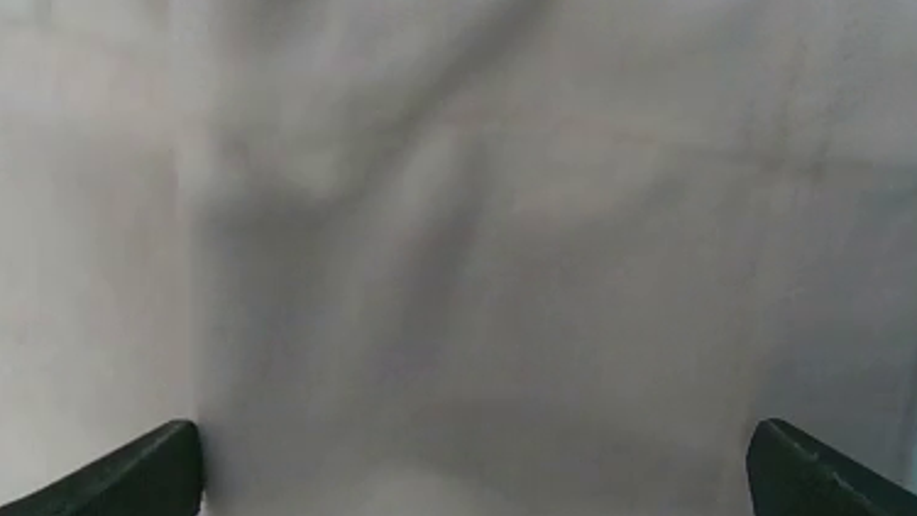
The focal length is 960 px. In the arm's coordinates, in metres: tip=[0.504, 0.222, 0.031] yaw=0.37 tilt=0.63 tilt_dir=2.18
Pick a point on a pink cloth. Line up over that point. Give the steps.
Pink cloth: pixel (478, 218)
Spot straight below the gripper: (486, 414)
Error right in the image ≈ -0.001 m
Error up in the image ≈ 0.033 m
Image right, in the arm's axes = (cos(yaw), sin(yaw)) = (cos(0.37), sin(0.37)) = (0.932, 0.362)
Image up, in the arm's axes = (-sin(yaw), cos(yaw)) = (-0.362, 0.932)
Move = error right × image right + error up × image up = -0.001 × (0.932, 0.362) + 0.033 × (-0.362, 0.932) = (-0.013, 0.030) m
Goal = tip + move = (0.504, 0.222) + (-0.013, 0.030) = (0.491, 0.252) m
Distance to move = √((-0.013)² + 0.030²) = 0.033 m
Lined up before the move (within 0.02 m)? 0.033 ≥ 0.02, so no
